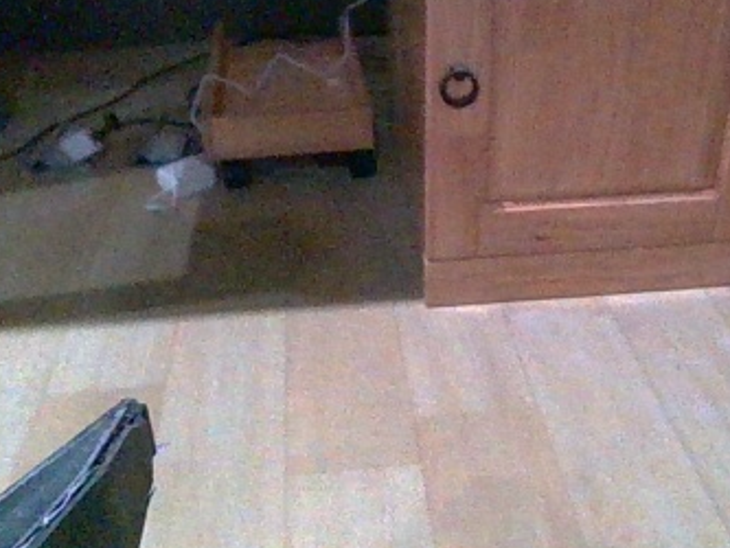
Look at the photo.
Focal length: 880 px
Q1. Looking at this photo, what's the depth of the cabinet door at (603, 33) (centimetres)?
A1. 87.4

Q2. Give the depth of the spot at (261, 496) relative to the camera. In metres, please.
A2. 0.816

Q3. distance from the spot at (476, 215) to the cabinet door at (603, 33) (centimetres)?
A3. 24.0

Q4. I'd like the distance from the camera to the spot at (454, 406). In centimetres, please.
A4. 90.0

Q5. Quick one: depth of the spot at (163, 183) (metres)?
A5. 1.341

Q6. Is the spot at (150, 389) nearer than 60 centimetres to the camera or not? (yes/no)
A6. no

